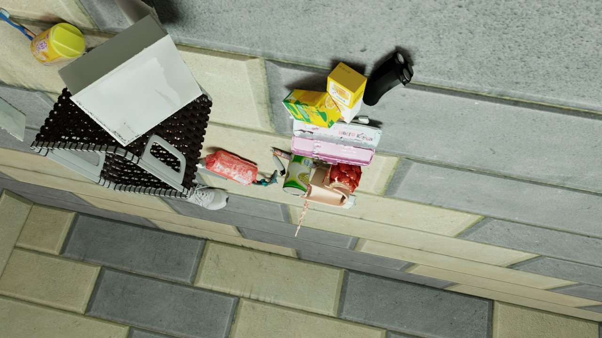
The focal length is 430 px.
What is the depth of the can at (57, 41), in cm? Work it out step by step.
Endpoints: (31, 52), (83, 35)
Physical size ~ 11.1 cm
Size in the image = sqrt((83 - 31)**2 + (52 - 35)**2) = 55 px
Depth = focal length * physical size / size in the image = 430 * 11.1 / 55 = 86.8 cm
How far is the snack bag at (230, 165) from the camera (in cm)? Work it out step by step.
Endpoints: (204, 158), (256, 180)
Physical size ~ 17.6 cm
Size in the image = sqrt((256 - 204)**2 + (180 - 158)**2) = 56 px
Depth = focal length * physical size / size in the image = 430 * 17.6 / 56 = 135.1 cm
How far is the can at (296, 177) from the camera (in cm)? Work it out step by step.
Endpoints: (302, 155), (294, 195)
Physical size ~ 11.1 cm
Size in the image = sqrt((302 - 294)**2 + (195 - 155)**2) = 41 px
Depth = focal length * physical size / size in the image = 430 * 11.1 / 41 = 116.4 cm
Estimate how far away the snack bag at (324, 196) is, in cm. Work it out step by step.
Endpoints: (299, 195), (352, 207)
Physical size ~ 18.6 cm
Size in the image = sqrt((352 - 299)**2 + (207 - 195)**2) = 54 px
Depth = focal length * physical size / size in the image = 430 * 18.6 / 54 = 148.1 cm
